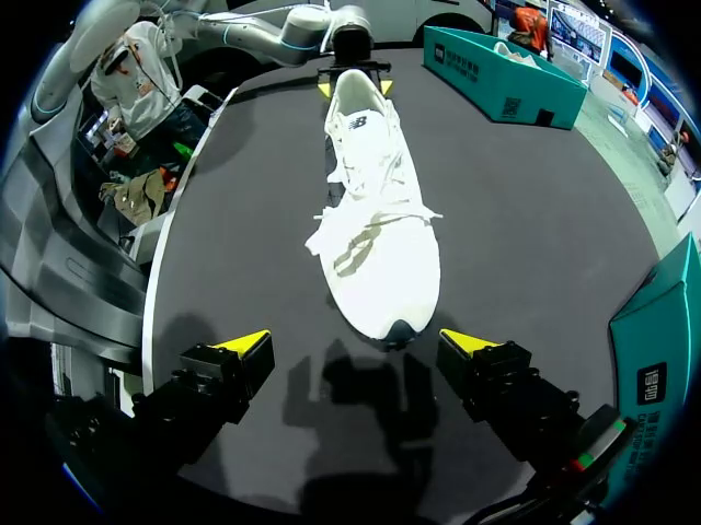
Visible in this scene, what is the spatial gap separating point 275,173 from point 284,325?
0.225 m

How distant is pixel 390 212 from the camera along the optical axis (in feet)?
0.533

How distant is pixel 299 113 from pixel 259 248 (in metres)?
0.321

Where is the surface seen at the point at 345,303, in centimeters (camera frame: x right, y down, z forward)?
(-0.7, 3.8, 16.8)

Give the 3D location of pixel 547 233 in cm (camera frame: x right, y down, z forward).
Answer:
(24.5, -2.3, 22.1)

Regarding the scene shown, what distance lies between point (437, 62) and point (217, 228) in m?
0.638

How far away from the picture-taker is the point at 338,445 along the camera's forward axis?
0.501ft

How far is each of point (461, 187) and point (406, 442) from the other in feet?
0.956

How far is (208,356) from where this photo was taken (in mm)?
64

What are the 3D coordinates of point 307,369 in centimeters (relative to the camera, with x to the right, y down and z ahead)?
(-4.4, 10.8, 19.1)

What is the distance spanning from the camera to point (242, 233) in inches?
10.86

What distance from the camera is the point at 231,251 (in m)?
0.265

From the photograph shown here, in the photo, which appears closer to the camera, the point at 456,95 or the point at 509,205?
the point at 509,205

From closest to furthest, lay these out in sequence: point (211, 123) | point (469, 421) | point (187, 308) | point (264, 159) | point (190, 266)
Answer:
point (469, 421) < point (187, 308) < point (190, 266) < point (264, 159) < point (211, 123)

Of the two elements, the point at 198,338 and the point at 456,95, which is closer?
the point at 198,338

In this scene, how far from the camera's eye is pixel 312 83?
49.6cm

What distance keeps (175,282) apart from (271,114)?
40.2 cm

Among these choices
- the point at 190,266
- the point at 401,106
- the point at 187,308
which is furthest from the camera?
the point at 401,106

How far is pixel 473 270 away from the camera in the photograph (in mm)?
216

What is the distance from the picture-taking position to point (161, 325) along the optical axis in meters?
0.227

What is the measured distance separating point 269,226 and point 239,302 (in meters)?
0.100

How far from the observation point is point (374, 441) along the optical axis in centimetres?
15.2

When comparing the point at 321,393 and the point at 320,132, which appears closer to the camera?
the point at 321,393
